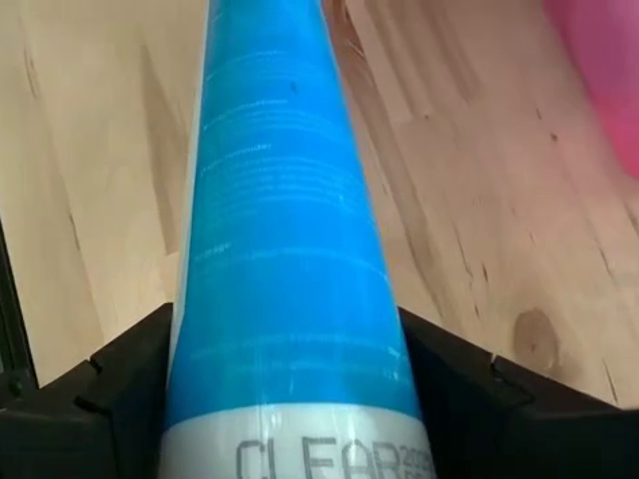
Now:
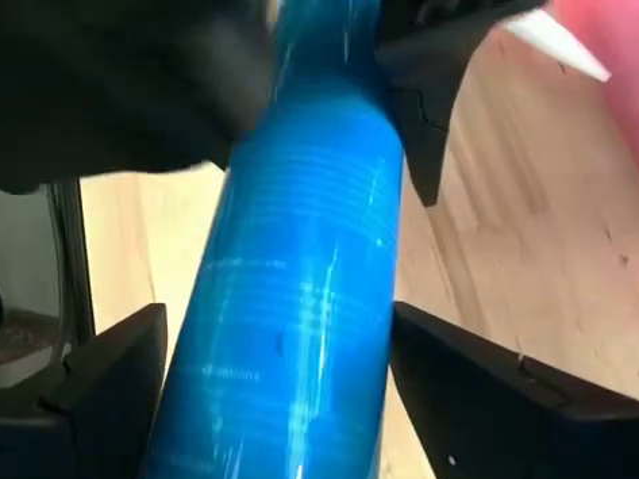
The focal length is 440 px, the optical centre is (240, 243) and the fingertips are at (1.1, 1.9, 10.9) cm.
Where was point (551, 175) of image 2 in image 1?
[481, 56]
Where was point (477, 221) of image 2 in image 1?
[410, 112]
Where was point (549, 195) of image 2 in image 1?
[480, 78]
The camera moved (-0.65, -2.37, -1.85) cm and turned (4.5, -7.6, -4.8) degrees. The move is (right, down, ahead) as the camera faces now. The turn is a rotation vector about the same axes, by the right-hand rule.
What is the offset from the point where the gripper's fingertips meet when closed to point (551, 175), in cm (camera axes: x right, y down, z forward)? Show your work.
Match in image 1: (481, 56)
Lens distortion: small
Without the rotation = (481, 56) rotated by (-4.5, 7.6, 4.8) degrees = (569, 105)
Parallax in y = 105 - 175 = -70 px
Pixels from centre = 105 - 243 = -138 px
Depth = (focal length · move down - pixels from centre · move ahead) / parallax = (440 · (-2.37) - (-138) · (-1.85)) / (-70) = (-1042.8 - 255.3) / (-70) = -1298.1 / (-70) = 18.5 cm
Right of the camera ≈ 13.2 cm
Down from the camera ≈ -2.9 cm
Offset = (right, down, depth) - fingertips = (13.2, -2.9, 18.5) - (1.1, 1.9, 10.9) = (12.1, -4.8, 7.6) cm
Between the fingers? no
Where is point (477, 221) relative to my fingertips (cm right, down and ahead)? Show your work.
Match in image 1: (410, 112)
Lens distortion: small
Without the rotation = (410, 112) rotated by (-4.5, 7.6, 4.8) degrees = (487, 159)
Parallax in y = 159 - 221 = -62 px
Pixels from centre = 159 - 243 = -84 px
Depth = (focal length · move down - pixels from centre · move ahead) / parallax = (440 · (-2.37) - (-84) · (-1.85)) / (-62) = (-1042.8 - 155.4) / (-62) = -1198.2 / (-62) = 19.3 cm
Right of the camera = (x - centre x) · depth / focal length = (477 - 240) · 19.3 / 440 = 10.4 cm
Down from the camera = (y - centre y) · depth / focal length = (221 - 243) · 19.3 / 440 = -1.0 cm
Offset = (right, down, depth) - fingertips = (10.4, -1.0, 19.3) - (1.1, 1.9, 10.9) = (9.3, -2.9, 8.4) cm
Between the fingers? no
